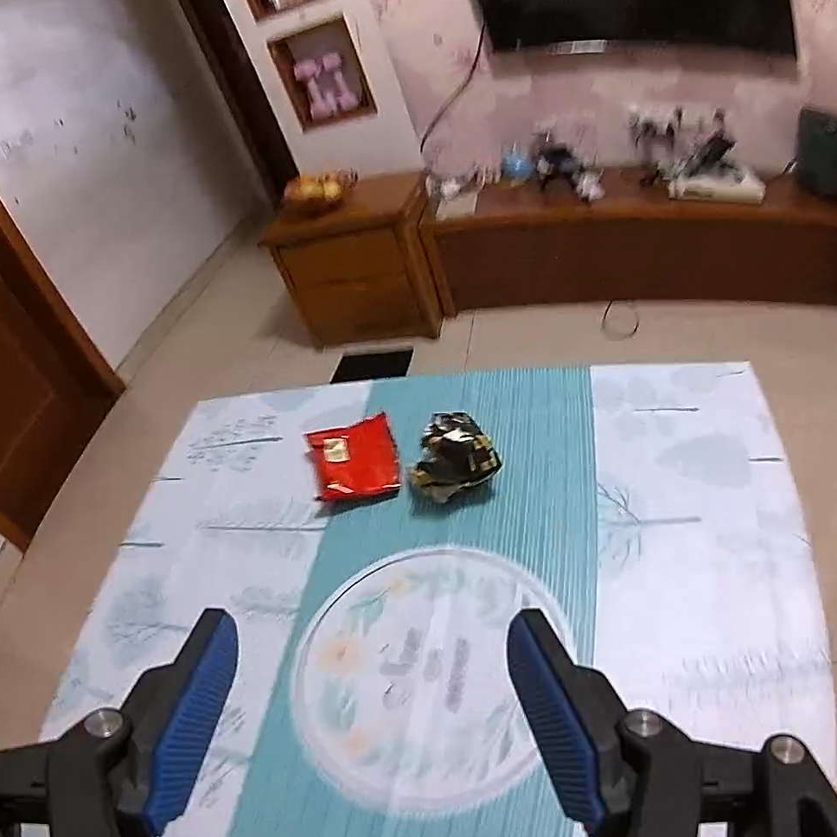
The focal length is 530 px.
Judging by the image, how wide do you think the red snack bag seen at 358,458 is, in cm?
Close to 7.5 centimetres.
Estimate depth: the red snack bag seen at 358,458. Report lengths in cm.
48.2 centimetres, roughly.
